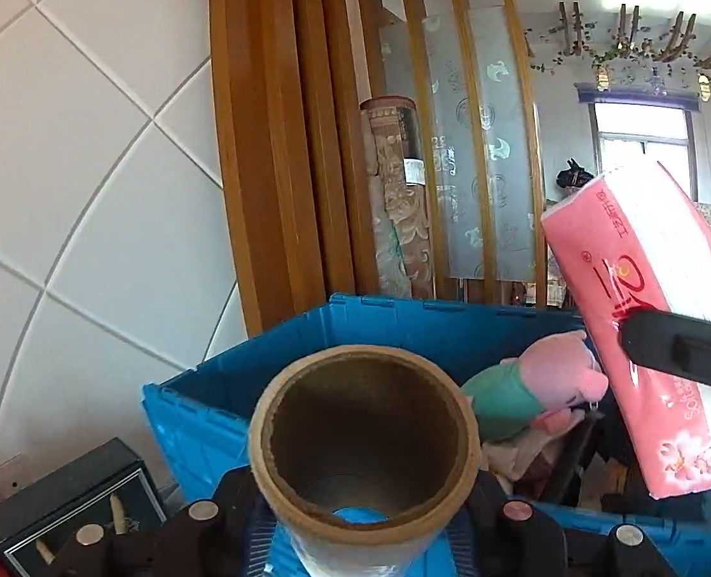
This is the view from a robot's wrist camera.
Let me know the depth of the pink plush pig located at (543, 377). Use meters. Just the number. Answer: 0.365
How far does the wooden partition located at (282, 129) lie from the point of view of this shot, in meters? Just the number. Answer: 0.845
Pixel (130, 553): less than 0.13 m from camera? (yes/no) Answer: yes
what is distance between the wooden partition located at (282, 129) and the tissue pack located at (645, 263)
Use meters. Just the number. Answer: 0.871
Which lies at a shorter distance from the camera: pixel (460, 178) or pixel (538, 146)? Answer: pixel (538, 146)
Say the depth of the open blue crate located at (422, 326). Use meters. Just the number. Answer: 0.610
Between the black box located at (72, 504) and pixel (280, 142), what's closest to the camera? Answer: black box located at (72, 504)
